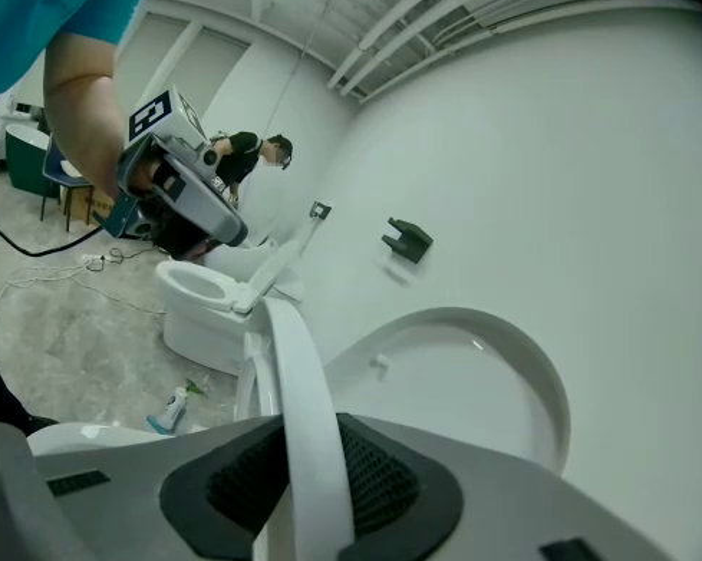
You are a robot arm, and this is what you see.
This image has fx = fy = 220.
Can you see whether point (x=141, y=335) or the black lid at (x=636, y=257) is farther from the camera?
no black lid visible
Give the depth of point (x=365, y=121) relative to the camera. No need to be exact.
about 209 cm
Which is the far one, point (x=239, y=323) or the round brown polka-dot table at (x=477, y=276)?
not in frame
